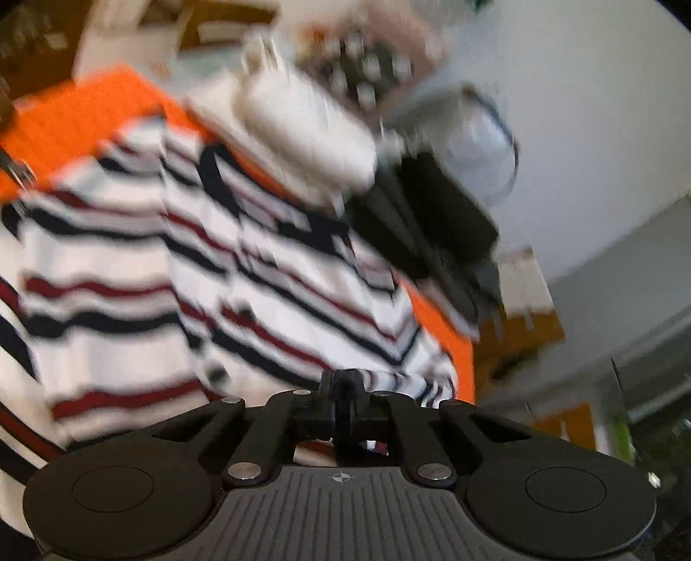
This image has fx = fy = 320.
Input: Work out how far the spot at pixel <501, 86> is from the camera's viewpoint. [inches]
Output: It's 30.9 inches away.
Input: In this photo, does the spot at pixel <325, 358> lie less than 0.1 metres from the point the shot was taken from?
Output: No
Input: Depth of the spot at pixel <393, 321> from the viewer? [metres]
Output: 0.424 metres from the camera.
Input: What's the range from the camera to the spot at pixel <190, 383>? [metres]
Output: The camera is 0.218 metres from the spot at pixel <190, 383>.
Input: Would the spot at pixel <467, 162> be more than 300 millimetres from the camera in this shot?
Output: Yes
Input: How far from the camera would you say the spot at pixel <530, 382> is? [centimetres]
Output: The depth is 112.0 centimetres.
